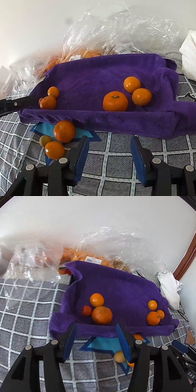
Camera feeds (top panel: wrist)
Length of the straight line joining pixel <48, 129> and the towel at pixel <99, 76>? Just about 18.4 centimeters.
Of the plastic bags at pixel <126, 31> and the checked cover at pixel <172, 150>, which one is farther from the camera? It's the plastic bags.
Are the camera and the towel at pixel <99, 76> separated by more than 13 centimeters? yes
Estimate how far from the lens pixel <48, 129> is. Roughly 22.4 centimeters.
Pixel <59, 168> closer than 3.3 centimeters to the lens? no
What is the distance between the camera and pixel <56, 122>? 21.8 centimeters, roughly.
